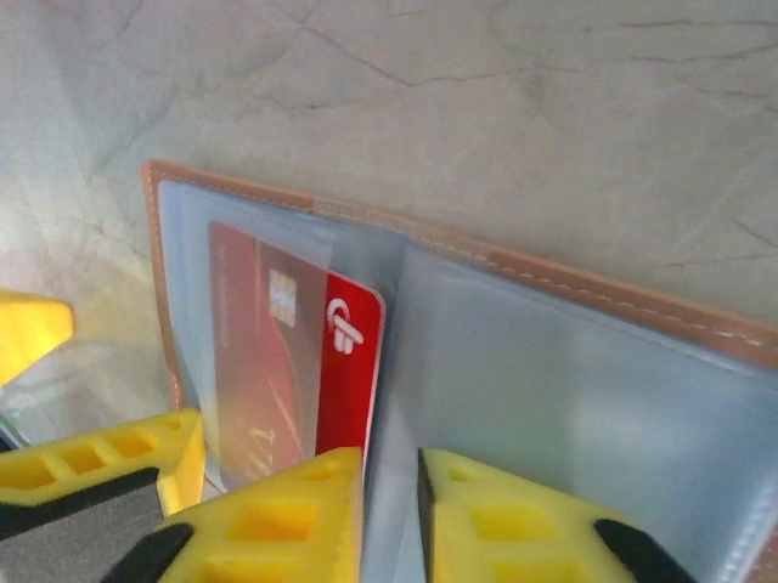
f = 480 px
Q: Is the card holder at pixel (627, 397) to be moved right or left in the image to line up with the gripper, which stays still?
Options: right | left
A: left
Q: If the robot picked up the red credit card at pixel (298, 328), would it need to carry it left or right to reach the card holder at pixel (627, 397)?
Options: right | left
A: right
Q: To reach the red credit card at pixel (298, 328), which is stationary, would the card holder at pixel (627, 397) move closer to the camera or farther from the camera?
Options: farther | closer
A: farther
